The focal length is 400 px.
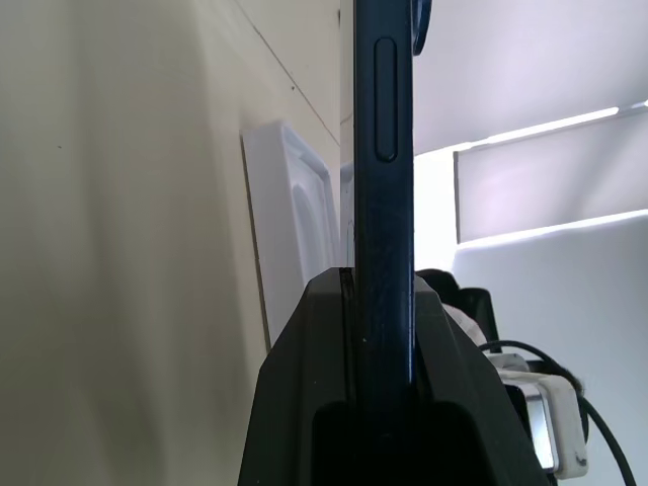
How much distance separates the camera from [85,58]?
0.122 metres

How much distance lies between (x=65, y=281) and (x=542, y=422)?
0.202 metres

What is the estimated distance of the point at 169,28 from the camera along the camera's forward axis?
0.172 m

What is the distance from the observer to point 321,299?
77mm

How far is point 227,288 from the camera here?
0.183 meters

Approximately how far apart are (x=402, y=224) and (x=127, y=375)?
0.315 feet

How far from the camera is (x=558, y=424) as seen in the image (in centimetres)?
18.5

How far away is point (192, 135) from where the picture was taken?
0.588 feet

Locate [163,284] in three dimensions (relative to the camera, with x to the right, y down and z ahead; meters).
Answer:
(-0.056, 0.014, 0.137)

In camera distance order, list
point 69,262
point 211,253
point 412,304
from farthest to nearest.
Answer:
point 211,253
point 69,262
point 412,304

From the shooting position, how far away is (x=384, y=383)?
0.200 ft

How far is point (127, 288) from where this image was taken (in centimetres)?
12.2

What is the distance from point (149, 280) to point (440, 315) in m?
0.097

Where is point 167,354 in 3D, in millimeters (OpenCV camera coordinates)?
(-52, 37, 131)

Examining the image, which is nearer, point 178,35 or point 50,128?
point 50,128

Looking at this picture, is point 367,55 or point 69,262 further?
point 69,262

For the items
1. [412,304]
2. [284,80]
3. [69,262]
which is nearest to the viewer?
[412,304]

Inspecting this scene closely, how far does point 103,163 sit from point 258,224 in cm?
10.3

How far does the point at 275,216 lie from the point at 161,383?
11.5cm

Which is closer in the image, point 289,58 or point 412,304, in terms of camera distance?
point 412,304

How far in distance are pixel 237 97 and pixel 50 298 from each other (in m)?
0.166

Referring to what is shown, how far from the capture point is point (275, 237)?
21.9cm

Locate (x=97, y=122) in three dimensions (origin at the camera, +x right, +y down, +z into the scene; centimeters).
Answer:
(-7.1, -3.8, 12.3)
